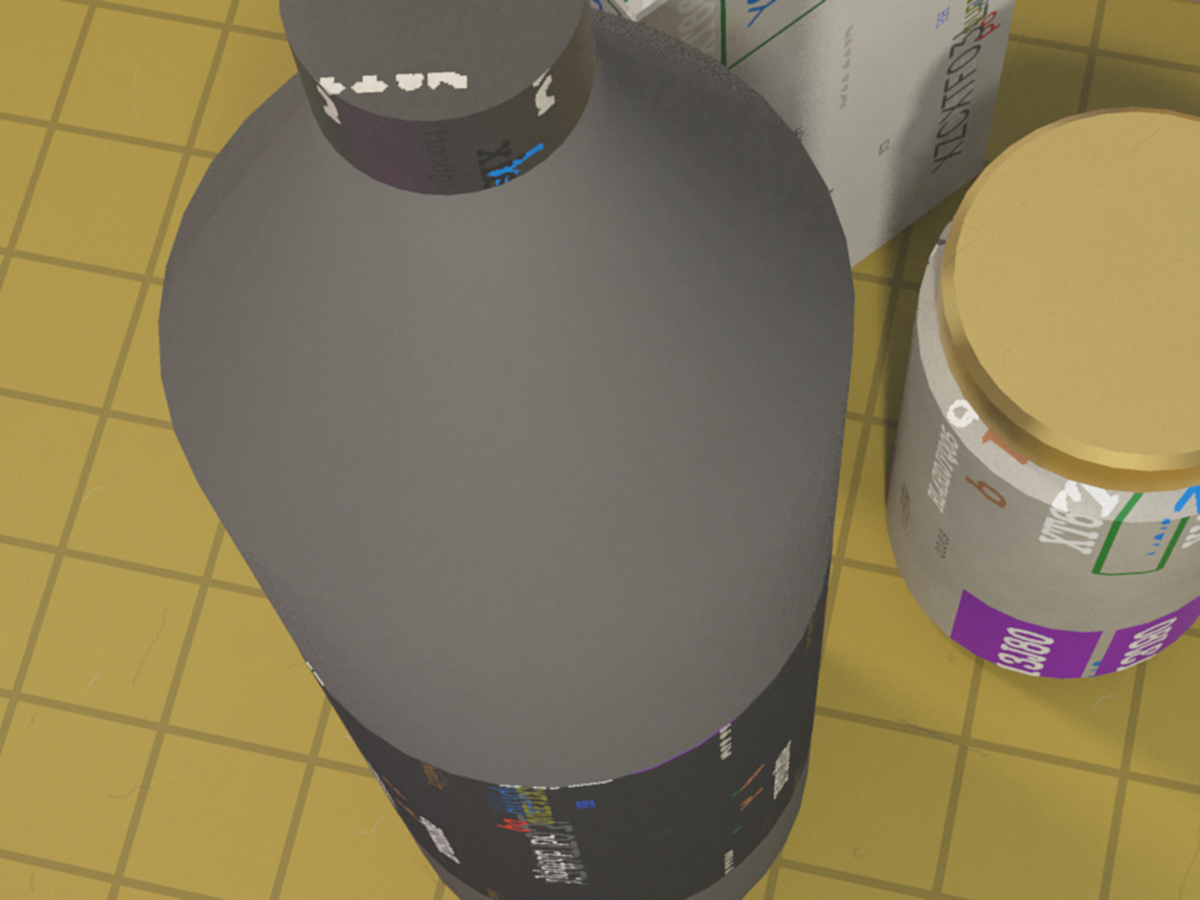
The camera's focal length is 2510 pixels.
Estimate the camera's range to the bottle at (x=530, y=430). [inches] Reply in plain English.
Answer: Approximately 11.0 inches.
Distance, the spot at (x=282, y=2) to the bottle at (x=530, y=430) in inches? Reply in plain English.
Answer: Roughly 2.3 inches.
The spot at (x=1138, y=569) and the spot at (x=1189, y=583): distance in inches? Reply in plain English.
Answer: Estimated: 1.0 inches.
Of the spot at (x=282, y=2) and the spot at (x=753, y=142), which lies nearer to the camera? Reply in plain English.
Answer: The spot at (x=282, y=2) is in front.
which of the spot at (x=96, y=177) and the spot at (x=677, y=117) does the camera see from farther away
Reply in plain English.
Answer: It's the spot at (x=96, y=177).
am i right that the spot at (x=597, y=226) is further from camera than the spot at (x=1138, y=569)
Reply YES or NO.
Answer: NO
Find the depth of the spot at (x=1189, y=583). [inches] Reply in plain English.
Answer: Close to 18.8 inches.
